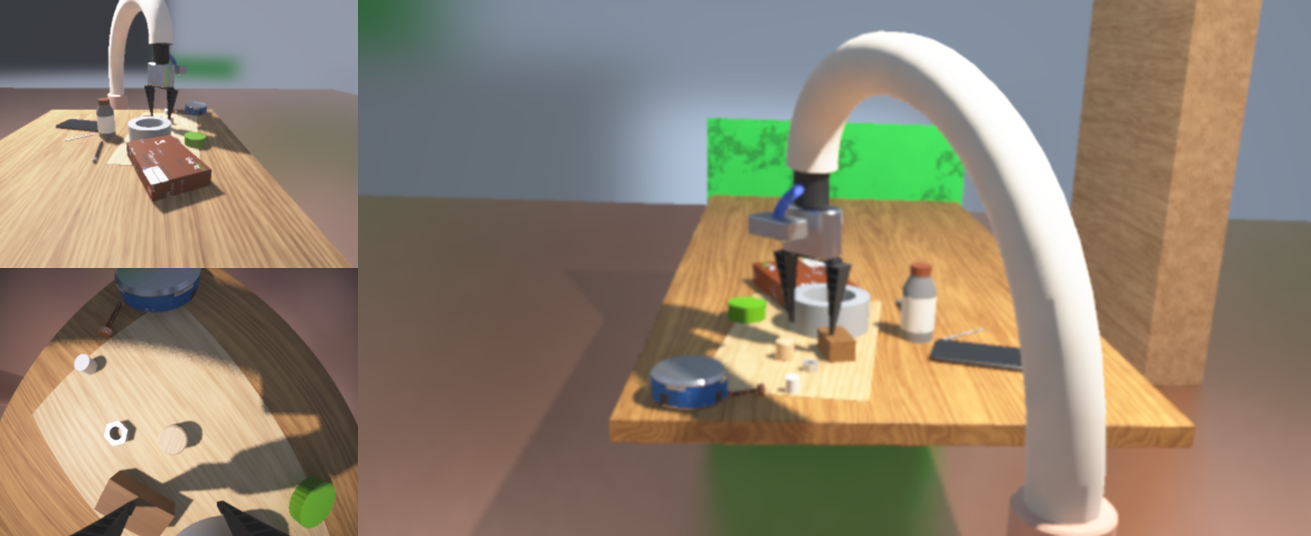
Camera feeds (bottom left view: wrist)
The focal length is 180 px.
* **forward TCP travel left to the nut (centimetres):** 2
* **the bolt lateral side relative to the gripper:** left
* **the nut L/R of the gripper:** left
